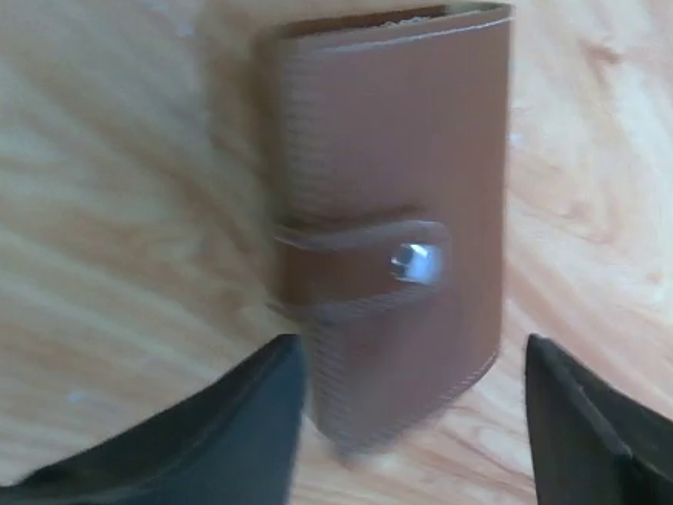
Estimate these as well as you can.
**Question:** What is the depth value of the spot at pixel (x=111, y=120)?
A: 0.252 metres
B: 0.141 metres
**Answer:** B

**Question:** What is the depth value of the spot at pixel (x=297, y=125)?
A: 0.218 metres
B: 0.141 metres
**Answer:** B

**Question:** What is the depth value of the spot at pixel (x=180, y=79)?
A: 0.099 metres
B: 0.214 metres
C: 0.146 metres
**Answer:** C

